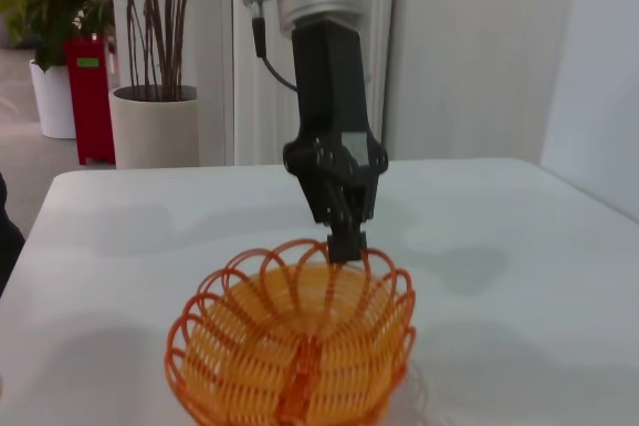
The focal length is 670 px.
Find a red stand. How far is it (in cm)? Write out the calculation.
Location: (87, 72)
Endpoints: (85, 38), (94, 160)
Apparent span = sqrt((94 - 85)^2 + (160 - 38)^2) = 122 px
True span ≈ 55.1 cm
Depth = focal length * true span / apparent span = 670 * 55.1 / 122 = 302.6 cm
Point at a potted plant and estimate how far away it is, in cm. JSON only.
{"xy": [154, 111], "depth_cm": 230.8}
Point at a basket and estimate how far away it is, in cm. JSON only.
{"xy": [290, 365], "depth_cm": 39.7}
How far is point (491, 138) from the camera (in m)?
1.18
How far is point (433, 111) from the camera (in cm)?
144.9
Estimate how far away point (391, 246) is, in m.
0.61
